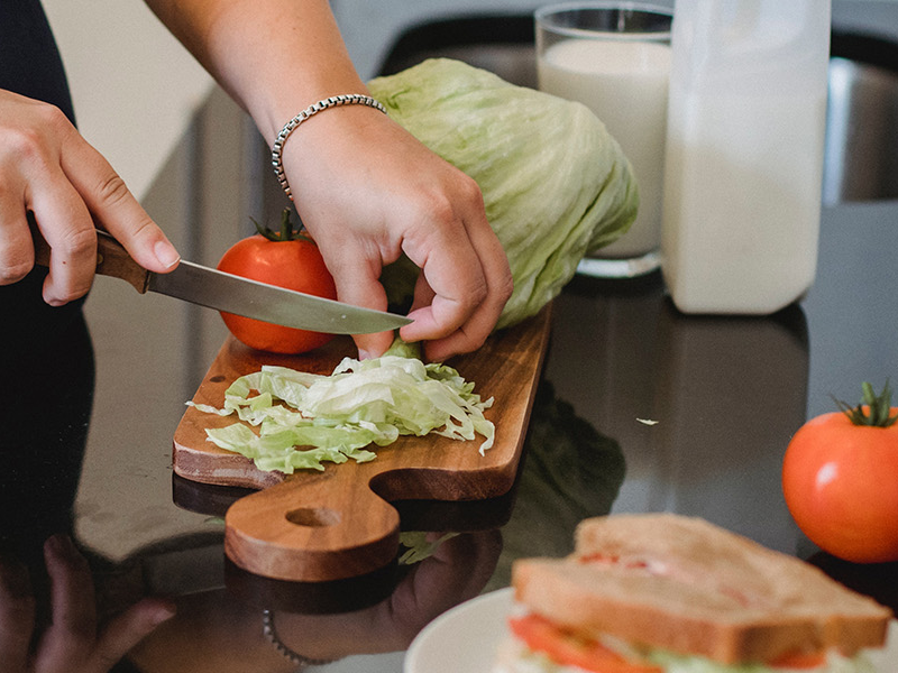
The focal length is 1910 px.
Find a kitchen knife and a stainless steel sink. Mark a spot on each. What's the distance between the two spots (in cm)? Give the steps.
Kitchen knife: pixel (239, 296), depth ≈ 76.0 cm
Stainless steel sink: pixel (860, 123), depth ≈ 139.4 cm
Difference in the image plane ≈ 46.0 cm
Depth difference = 139.4 − 76.0 = 63.4 cm
Distance = √(difference in the image plane² + depth difference²) = √(46.0² + 63.4²) = 78.3 cm
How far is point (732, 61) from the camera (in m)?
0.860
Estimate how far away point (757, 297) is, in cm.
90.0
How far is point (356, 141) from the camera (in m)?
0.802
